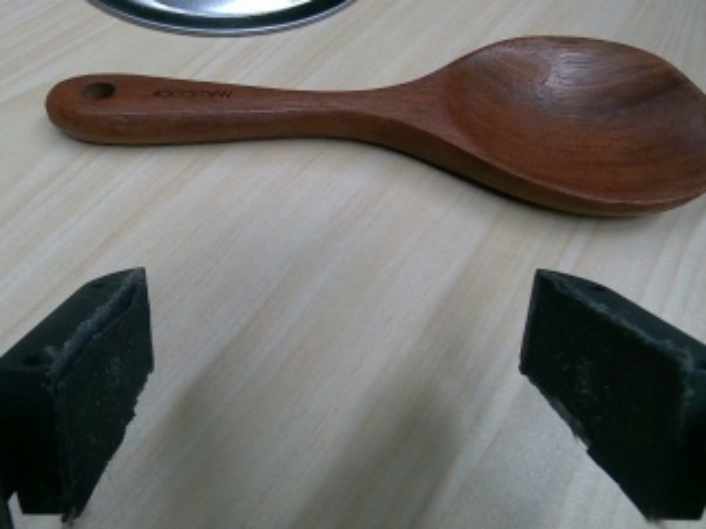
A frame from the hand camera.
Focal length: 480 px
The z-distance from the camera to the handle at column 109, row 109 is 6 inches.
The physical length of the handle at column 109, row 109 comes to roughly 4 inches.
The distance between the lens and the wooden spoon is 6 inches.
